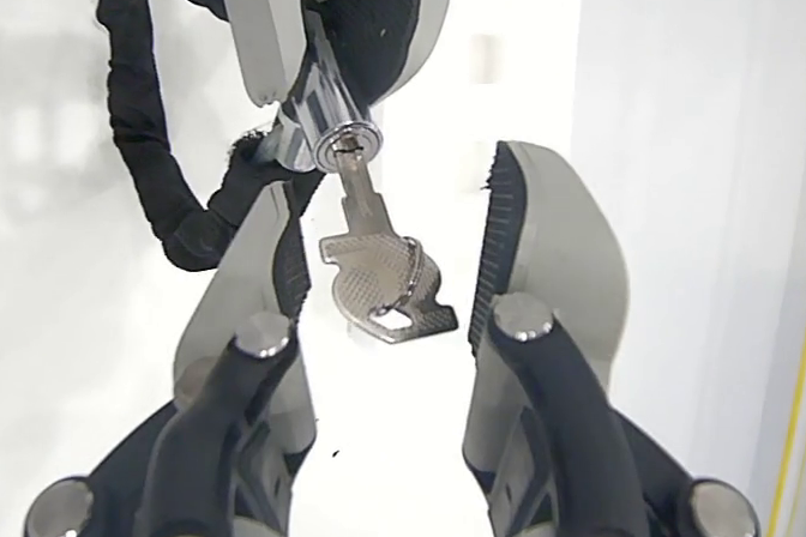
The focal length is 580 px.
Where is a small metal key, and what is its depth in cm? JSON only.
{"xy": [384, 284], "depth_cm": 13.0}
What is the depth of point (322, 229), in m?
0.45
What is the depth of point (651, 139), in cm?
165.5
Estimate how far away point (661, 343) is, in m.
1.88
